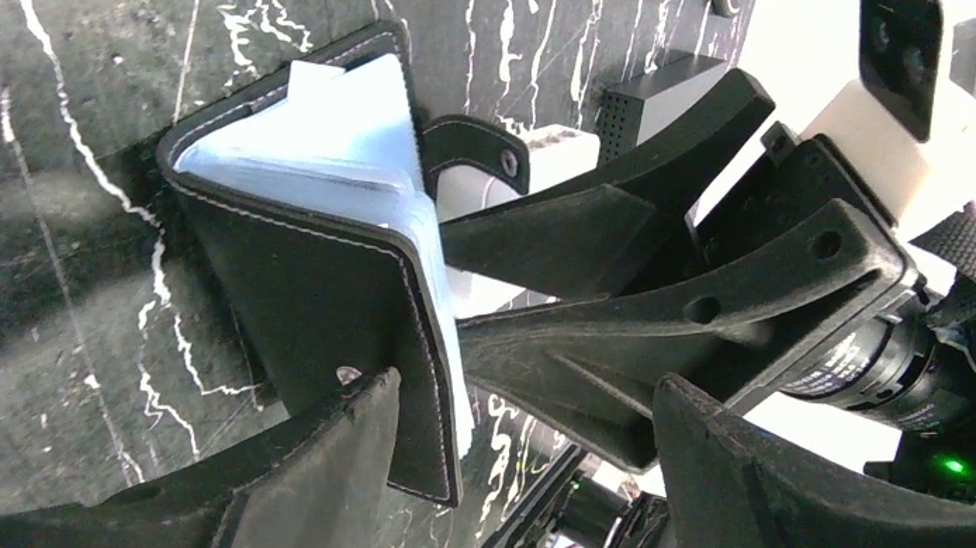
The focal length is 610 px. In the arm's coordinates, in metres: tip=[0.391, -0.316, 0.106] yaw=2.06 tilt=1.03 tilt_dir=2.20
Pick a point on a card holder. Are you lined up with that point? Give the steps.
Card holder: pixel (321, 274)
Going straight down, the gripper lands at: (458, 350)
Offset right in the image: about -0.015 m
Offset up in the image: about 0.025 m
Image right, in the arm's axes = (cos(yaw), sin(yaw)) = (cos(2.06), sin(2.06)) = (-0.470, 0.883)
Image up, in the arm's axes = (-sin(yaw), cos(yaw)) = (-0.883, -0.470)
Move = offset right * image right + offset up * image up = -0.015 * (-0.470, 0.883) + 0.025 * (-0.883, -0.470) = (-0.015, -0.025) m
Target = tip + move = (0.391, -0.316) + (-0.015, -0.025) = (0.376, -0.341) m
Distance to move = sqrt((-0.015)^2 + (-0.025)^2) = 0.029 m
Lined up (within 0.02 m)? 0.029 >= 0.02, so no
